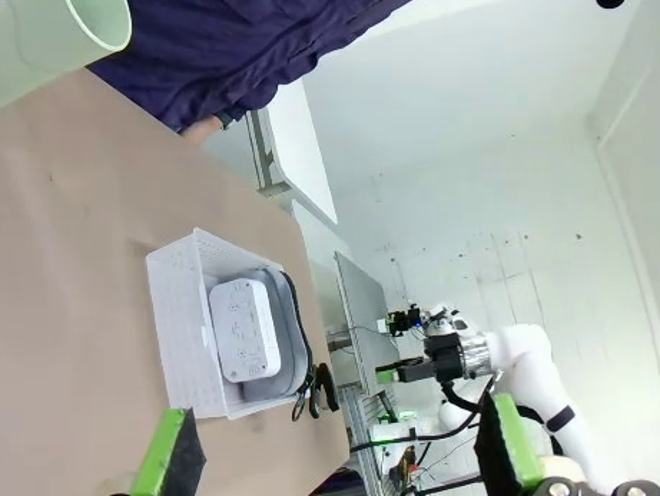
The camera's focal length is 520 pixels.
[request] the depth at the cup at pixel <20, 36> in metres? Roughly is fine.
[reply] 0.3m.
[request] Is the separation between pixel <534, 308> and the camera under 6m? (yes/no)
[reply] Yes.
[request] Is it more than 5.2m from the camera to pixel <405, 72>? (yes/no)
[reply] No.
